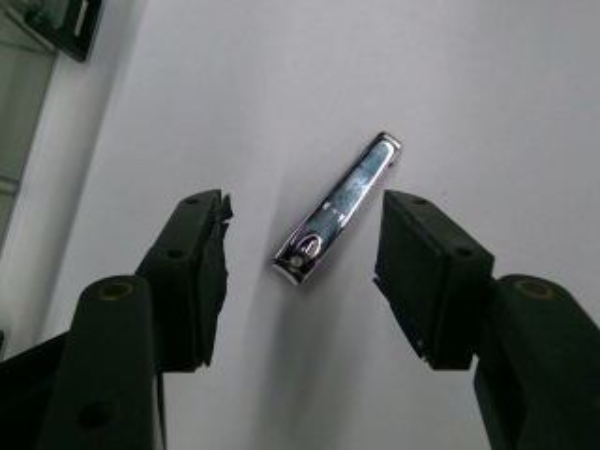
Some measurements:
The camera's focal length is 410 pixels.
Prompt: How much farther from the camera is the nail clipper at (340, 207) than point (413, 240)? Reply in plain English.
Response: Measured from the camera, the nail clipper at (340, 207) sits behind point (413, 240) by 42 mm.

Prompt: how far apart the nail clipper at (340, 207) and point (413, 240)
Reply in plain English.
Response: distance from the nail clipper at (340, 207) to point (413, 240) is roughly 45 mm

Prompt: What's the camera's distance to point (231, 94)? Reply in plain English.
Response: Relative to the camera, point (231, 94) sits at a depth of 137 mm.

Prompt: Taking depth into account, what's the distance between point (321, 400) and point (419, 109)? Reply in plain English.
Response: The 3D distance between point (321, 400) and point (419, 109) comes to 102 mm.

